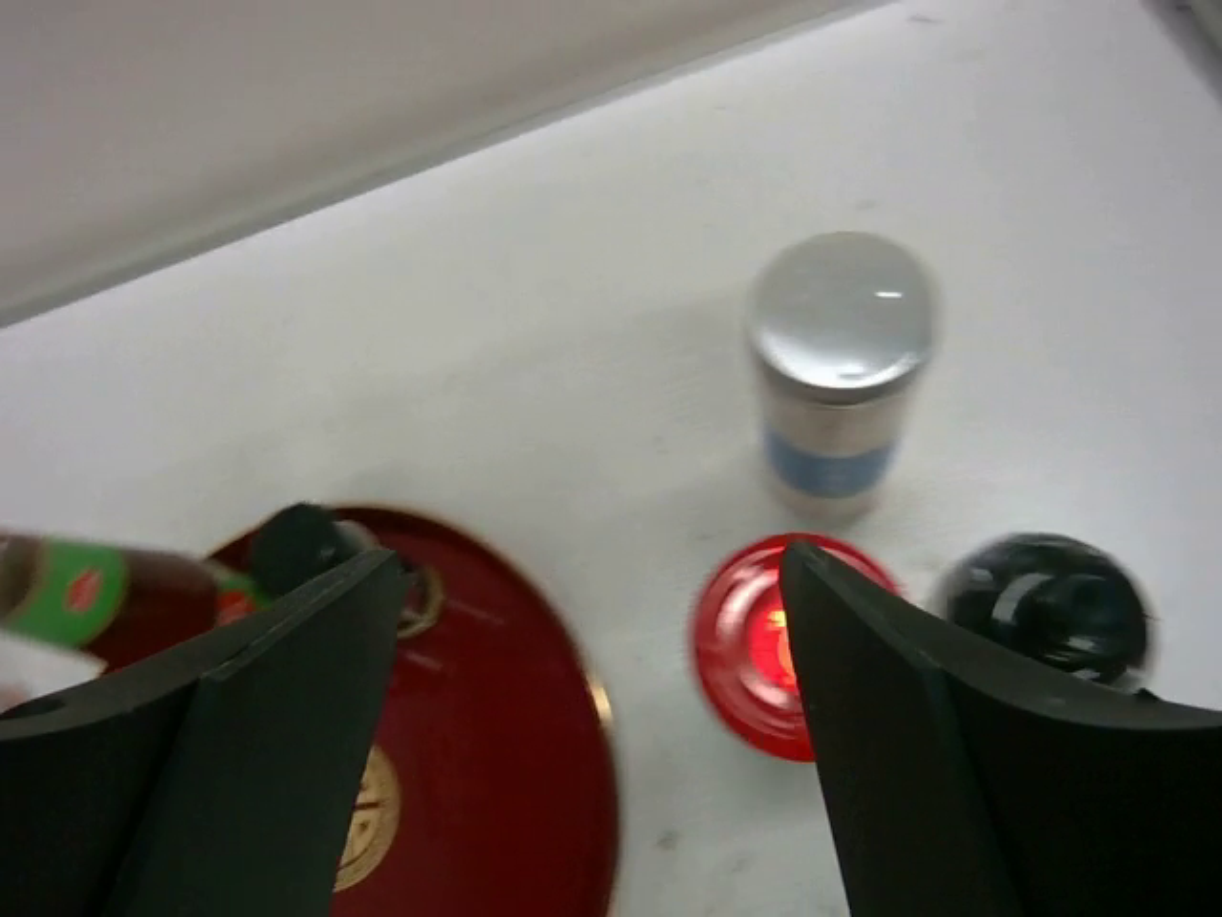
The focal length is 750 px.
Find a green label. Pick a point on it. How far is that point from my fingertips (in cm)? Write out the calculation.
Where the fingertips would meet: at (589, 562), depth ≈ 14.9 cm
Green label: at (79, 591), depth ≈ 26.7 cm
Ahead = object depth - fingertip depth = 26.7 - 14.9 = 11.8 cm
Right of the fingertips ≈ -18.8 cm
Down from the fingertips ≈ 2.6 cm
Total distance = √(ahead² + right² + down²) = √(11.8² + (-18.8)² + 2.6²) = 22.3 cm
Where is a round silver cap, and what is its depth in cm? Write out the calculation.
Pixel: (842, 310)
Edges: (751, 319), (932, 319)
Span in the image = 932 - 751 = 181 px
True span ≈ 5.5 cm
Depth = focal length × true span / span in the image = 750 × 5.5 / 181 = 22.8 cm
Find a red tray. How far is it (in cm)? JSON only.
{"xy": [485, 812], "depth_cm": 34.9}
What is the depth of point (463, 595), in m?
0.389
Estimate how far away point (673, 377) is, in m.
0.408
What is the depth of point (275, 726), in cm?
9.6
